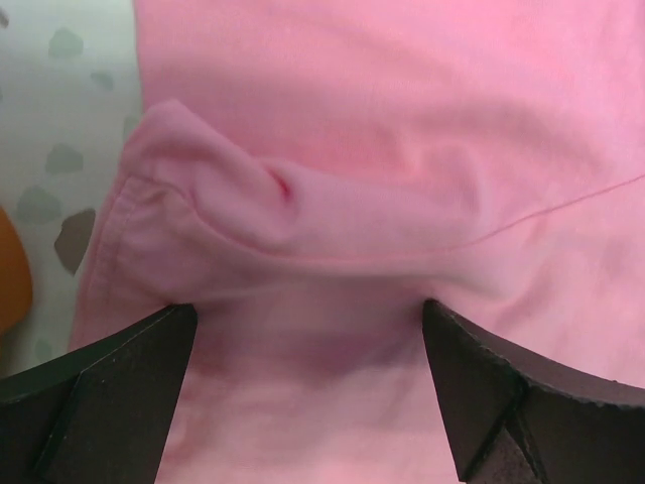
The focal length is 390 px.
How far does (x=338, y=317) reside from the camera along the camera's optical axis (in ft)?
0.48

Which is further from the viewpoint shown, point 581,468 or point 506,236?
point 506,236

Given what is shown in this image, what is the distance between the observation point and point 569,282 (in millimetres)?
149

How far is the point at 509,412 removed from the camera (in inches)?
3.14

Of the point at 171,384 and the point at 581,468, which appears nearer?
the point at 581,468

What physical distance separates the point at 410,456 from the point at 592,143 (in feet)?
0.46

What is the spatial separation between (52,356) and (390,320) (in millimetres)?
138

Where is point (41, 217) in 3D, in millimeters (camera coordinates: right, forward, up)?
(-107, 145, 10)

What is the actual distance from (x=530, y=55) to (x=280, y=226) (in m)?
0.10

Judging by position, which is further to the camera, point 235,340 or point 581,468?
point 235,340

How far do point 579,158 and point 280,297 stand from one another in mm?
118

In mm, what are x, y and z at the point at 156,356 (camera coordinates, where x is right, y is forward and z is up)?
(-50, 114, -32)

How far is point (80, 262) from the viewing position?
149mm

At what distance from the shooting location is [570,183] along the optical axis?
0.14 meters

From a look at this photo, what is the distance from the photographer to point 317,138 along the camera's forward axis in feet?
0.45

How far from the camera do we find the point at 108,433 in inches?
3.50

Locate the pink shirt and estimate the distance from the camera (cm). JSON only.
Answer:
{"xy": [404, 122], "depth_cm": 13.6}

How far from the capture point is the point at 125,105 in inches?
5.33
